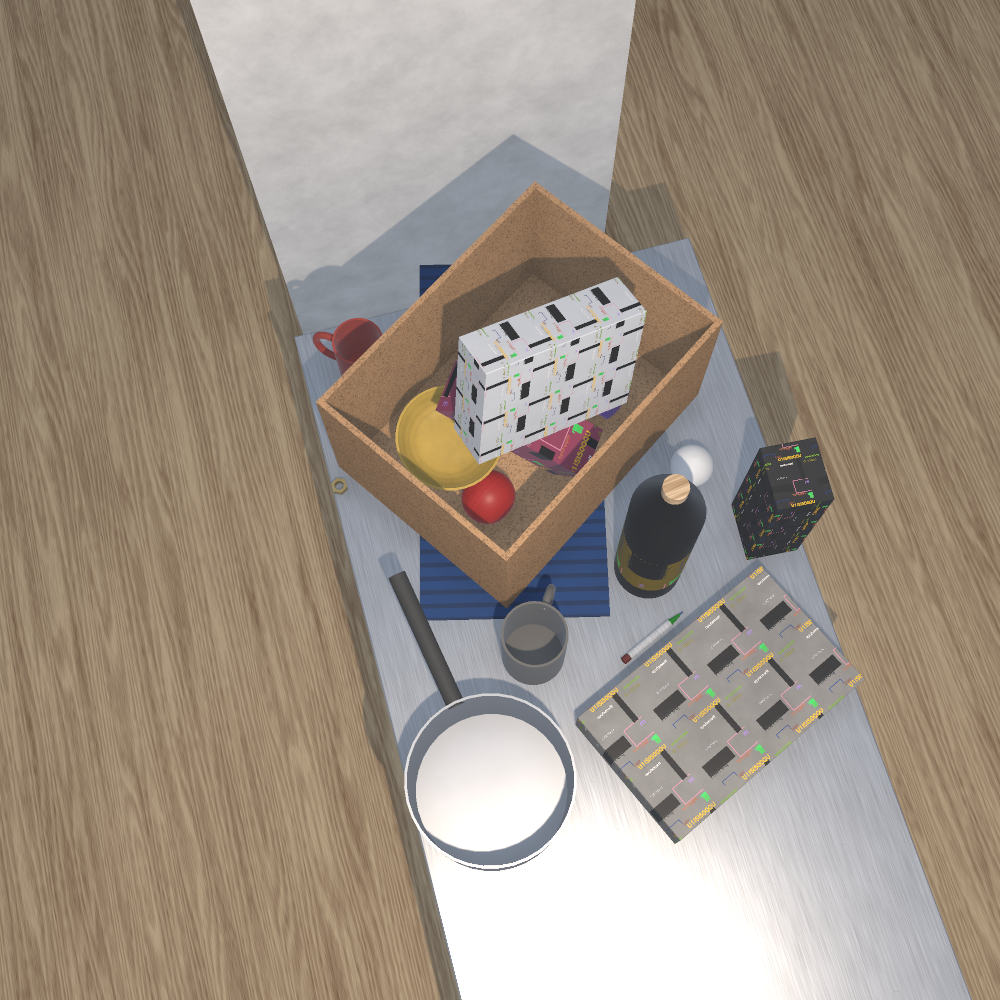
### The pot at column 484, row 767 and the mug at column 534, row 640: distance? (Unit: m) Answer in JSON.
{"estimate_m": 0.17}

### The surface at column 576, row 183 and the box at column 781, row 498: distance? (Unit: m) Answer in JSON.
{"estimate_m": 0.95}

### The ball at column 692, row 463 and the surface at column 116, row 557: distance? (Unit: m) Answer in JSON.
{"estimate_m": 1.18}

